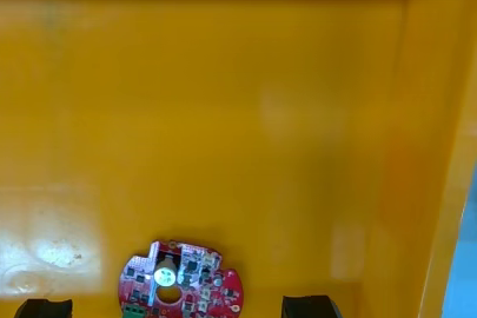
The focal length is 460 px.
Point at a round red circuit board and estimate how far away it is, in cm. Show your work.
Pixel: (196, 284)
Edge pixels: (119, 299), (242, 299)
Size in the image = 242 − 119 = 123 px
Real size ≈ 9.0 cm
Depth = focal length × real size ÷ size in the image = 460 × 9.0 ÷ 123 = 33.7 cm
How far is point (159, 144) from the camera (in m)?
0.309
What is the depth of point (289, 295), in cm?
35.6
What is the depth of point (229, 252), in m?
0.340
